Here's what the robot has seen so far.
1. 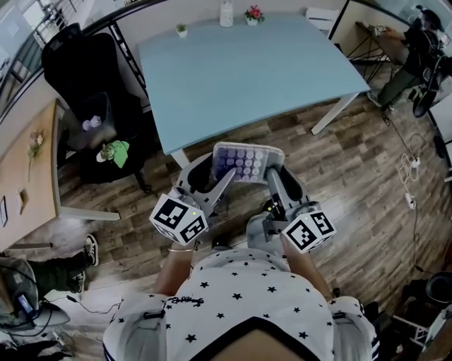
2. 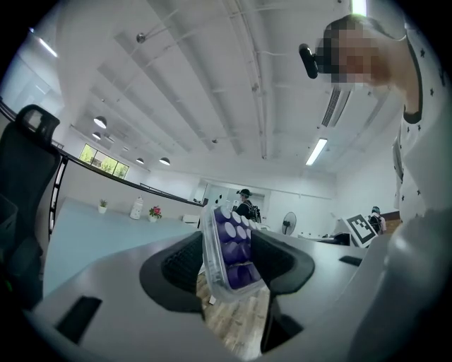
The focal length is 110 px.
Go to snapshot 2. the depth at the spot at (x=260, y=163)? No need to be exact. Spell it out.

four hundred seventeen centimetres

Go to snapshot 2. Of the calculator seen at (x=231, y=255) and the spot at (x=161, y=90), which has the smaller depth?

the calculator seen at (x=231, y=255)

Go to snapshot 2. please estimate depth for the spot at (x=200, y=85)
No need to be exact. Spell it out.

two hundred seven centimetres

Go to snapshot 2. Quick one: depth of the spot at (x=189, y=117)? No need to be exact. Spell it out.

three hundred thirty-eight centimetres

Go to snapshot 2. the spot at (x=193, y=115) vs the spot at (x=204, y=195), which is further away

the spot at (x=204, y=195)

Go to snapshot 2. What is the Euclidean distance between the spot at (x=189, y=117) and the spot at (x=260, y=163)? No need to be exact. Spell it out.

three hundred twenty centimetres

